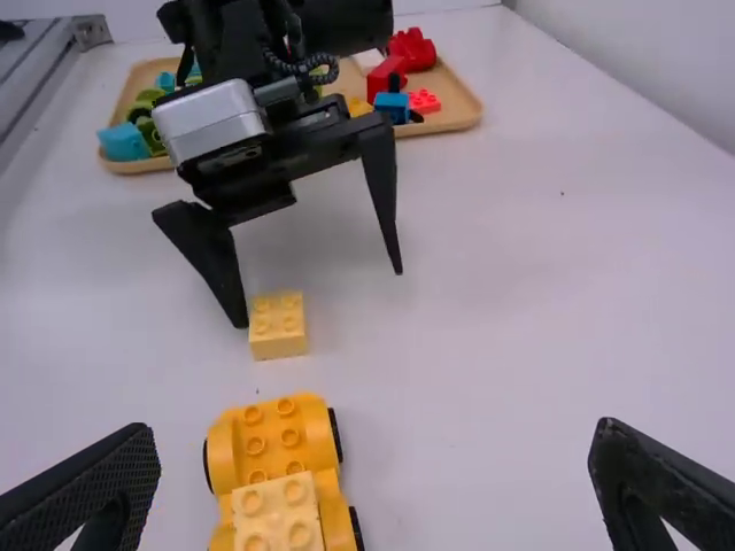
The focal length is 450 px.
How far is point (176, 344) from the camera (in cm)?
27.5
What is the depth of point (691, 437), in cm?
22.5
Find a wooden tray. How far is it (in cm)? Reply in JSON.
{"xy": [461, 114], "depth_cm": 46.7}
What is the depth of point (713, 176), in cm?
38.8
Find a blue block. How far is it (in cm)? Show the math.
Pixel: (123, 144)
Edges: (103, 149), (142, 138)
Size in the image = √((142 - 103)² + (149 - 138)²) = 41 px
True size ≈ 3.5 cm
Distance = focal length × true size / size in the image = 450 × 3.5 / 41 = 38.4 cm
